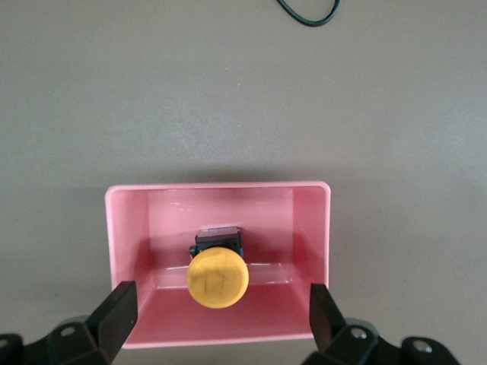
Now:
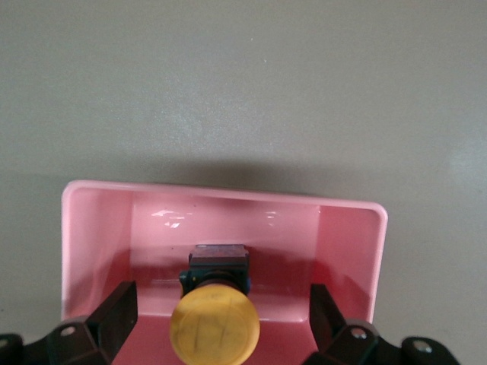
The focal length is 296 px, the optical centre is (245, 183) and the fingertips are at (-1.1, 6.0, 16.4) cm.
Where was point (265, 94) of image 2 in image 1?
[241, 109]
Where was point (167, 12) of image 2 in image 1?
[160, 55]
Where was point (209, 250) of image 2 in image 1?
[210, 232]
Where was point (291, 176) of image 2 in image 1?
[267, 170]
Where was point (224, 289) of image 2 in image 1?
[221, 249]
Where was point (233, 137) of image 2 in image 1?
[220, 144]
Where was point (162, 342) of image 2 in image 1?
[180, 305]
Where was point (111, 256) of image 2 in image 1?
[138, 243]
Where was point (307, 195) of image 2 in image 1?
[277, 181]
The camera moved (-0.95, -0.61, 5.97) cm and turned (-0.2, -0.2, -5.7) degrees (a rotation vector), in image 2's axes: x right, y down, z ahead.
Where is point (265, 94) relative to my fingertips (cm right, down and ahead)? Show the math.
Match in image 1: (241, 109)
Lens distortion: small
Without the rotation = (241, 109) rotated by (0.2, 0.2, 5.7) degrees = (249, 108)
Parallax in x = 249 - 265 = -16 px
Pixels from centre = 249 - 245 = 4 px
Depth = (focal length · move right - pixels from centre · move ahead) / parallax = (296 · (-0.95) - 4 · 5.97) / (-16) = (-281.2 - 23.88) / (-16) = -305.08 / (-16) = 19.1 cm
Right of the camera = (x - centre x) · depth / focal length = (265 - 245) · 19.1 / 296 = 1.3 cm
Down from the camera = (y - centre y) · depth / focal length = (94 - 183) · 19.1 / 296 = -5.7 cm
From the fingertips = (right, down, depth) - fingertips = (1.3, -5.7, 19.1) - (-1.1, 6.0, 16.4) = (2.4, -11.7, 2.7) cm
Between the fingers? no
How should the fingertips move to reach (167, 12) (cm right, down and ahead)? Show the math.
Match in image 1: (160, 55)
Lens distortion: small
Without the rotation = (160, 55) rotated by (0.2, 0.2, 5.7) degrees = (174, 46)
Parallax in y = 46 - 12 = 34 px
Pixels from centre = 46 - 183 = -137 px
Depth = (focal length · move down - pixels from centre · move ahead) / parallax = (296 · (-0.61) - (-137) · 5.97) / 34 = (-180.56 - (-817.89)) / 34 = 637.33 / 34 = 18.7 cm
Right of the camera ≈ -5.0 cm
Down from the camera ≈ -11.0 cm
From the fingertips = (right, down, depth) - fingertips = (-5.0, -11.0, 18.7) - (-1.1, 6.0, 16.4) = (-3.9, -17.0, 2.3) cm
Between the fingers? no
